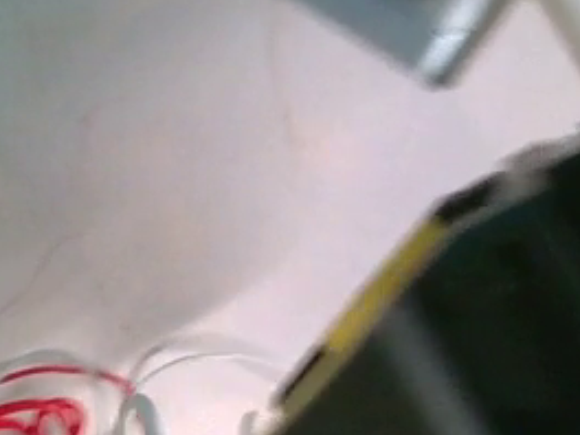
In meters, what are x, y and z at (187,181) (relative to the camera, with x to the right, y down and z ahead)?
(-0.038, -0.013, 0.321)

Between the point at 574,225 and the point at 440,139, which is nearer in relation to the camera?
the point at 574,225

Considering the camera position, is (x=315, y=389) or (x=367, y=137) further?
(x=367, y=137)

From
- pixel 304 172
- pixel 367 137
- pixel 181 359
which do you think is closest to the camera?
pixel 181 359

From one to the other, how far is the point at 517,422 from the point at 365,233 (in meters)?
0.27

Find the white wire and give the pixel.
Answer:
[148, 414]

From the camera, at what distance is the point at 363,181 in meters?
0.40

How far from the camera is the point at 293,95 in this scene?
0.39 m

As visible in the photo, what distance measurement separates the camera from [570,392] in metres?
0.11

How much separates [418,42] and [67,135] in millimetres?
175

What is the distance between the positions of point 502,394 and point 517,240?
0.066 feet

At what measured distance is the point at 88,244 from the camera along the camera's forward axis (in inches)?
10.96

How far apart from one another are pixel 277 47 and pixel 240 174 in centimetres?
8.0

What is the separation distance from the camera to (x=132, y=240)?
0.957ft

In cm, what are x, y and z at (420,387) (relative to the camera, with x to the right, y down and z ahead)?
(1.6, 2.1, 11.0)

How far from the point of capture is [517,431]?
0.11m

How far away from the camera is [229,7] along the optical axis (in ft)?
1.25

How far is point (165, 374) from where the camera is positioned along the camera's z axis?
0.28 metres
